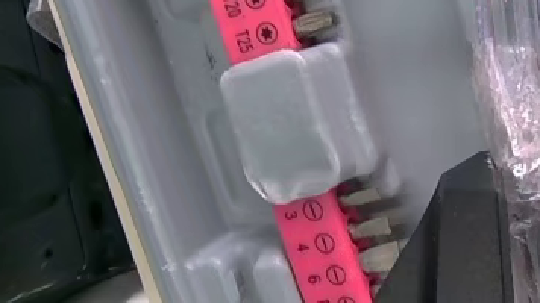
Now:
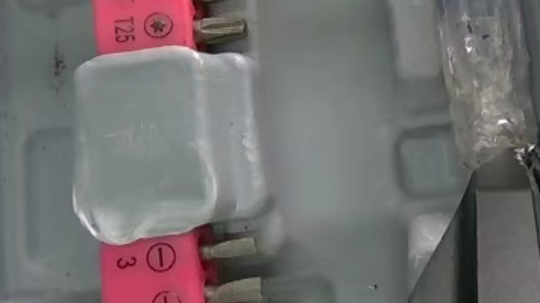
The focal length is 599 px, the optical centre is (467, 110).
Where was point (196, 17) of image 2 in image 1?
[294, 16]
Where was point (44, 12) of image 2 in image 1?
[188, 23]
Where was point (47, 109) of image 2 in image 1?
[211, 99]
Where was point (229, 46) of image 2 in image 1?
[325, 34]
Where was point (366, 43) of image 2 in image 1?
[436, 11]
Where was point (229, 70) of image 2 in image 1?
[328, 60]
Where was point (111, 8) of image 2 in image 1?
[230, 25]
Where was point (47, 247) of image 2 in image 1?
[240, 200]
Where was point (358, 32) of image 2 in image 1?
[428, 2]
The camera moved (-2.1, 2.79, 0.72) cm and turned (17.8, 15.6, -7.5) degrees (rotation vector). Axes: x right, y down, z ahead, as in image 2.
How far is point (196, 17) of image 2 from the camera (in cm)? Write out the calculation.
Match in image 1: (294, 16)
Lens distortion: small
Without the rotation = (294, 16) rotated by (-17.8, -15.6, 7.5) degrees = (102, 168)
Disparity in y = 168 - 17 = 151 px
Pixels from centre = 168 - 110 = 58 px
Depth = (focal length × move down - pixels from centre × move ahead) / disparity = (599 × 2.79 - 58 × 0.72) / 151 = (1671.21 - 41.76) / 151 = 1629.45 / 151 = 10.8 cm
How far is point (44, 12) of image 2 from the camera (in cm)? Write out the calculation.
Match in image 1: (188, 23)
Lens distortion: small
Without the rotation = (188, 23) rotated by (-17.8, -15.6, 7.5) degrees = (-39, 158)
Disparity in y = 158 - 12 = 146 px
Pixels from centre = 158 - 110 = 48 px
Depth = (focal length × move down - pixels from centre × move ahead) / disparity = (599 × 2.79 - 48 × 0.72) / 146 = (1671.21 - 34.56) / 146 = 1636.65 / 146 = 11.2 cm
